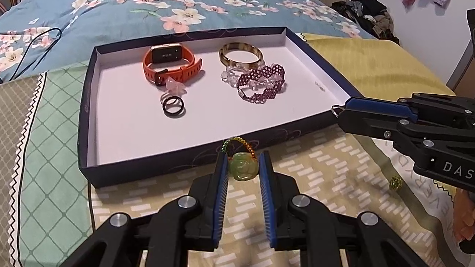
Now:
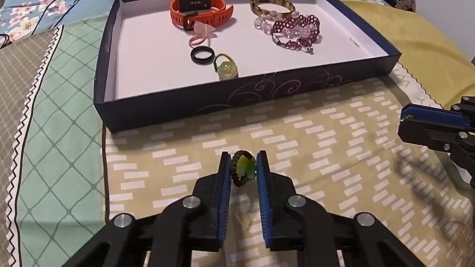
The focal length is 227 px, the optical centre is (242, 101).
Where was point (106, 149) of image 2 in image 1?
[92, 203]
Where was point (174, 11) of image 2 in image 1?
[146, 67]
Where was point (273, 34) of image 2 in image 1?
[239, 88]
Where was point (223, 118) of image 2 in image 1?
[189, 176]
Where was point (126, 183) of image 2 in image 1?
hidden
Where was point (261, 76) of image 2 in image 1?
[220, 142]
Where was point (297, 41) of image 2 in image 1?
[261, 93]
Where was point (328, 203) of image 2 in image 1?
hidden
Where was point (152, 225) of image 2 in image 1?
on the gripper
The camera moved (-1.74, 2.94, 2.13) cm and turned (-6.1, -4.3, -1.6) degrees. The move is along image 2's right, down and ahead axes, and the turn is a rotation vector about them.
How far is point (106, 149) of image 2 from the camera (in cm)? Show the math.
Same point in image 1: (92, 203)
Lens distortion: too large to triangulate
Estimated depth ≈ 13.3 cm
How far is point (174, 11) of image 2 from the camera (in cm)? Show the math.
Same point in image 1: (146, 67)
Lens distortion: too large to triangulate
Estimated depth ≈ 22.3 cm
